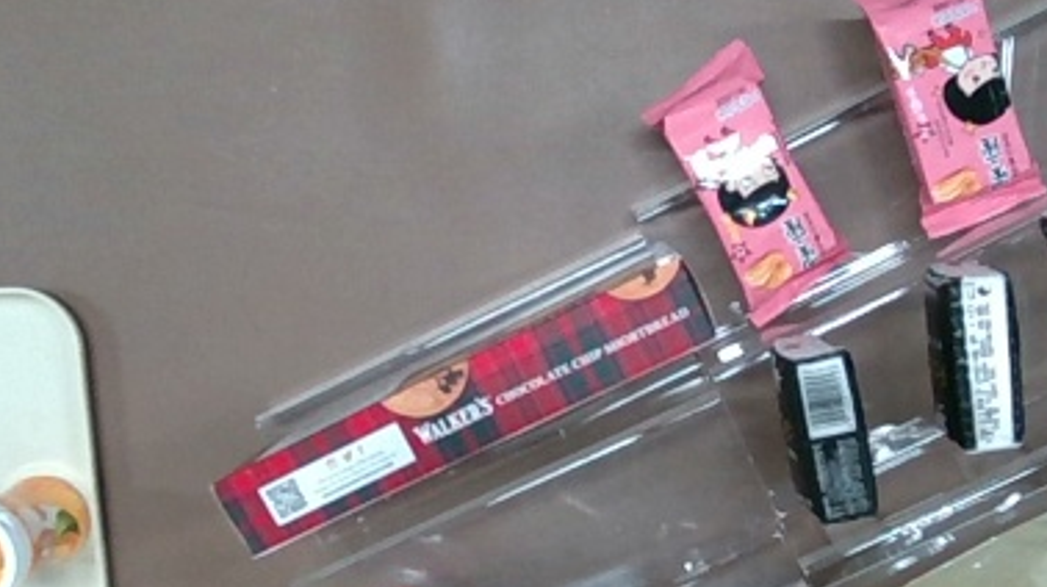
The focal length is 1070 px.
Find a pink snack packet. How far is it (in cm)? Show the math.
Position in the image: (932, 23)
Edges: (899, 105), (1001, 72)
Size in pixels = √((1001 − 899)² + (105 − 72)²) = 107 px
Real size ≈ 4.9 cm
Distance = focal length × real size / size in pixels = 1070 × 4.9 / 107 = 49.0 cm
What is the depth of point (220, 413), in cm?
60.0
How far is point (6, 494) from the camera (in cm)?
60.9
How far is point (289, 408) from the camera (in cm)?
59.6
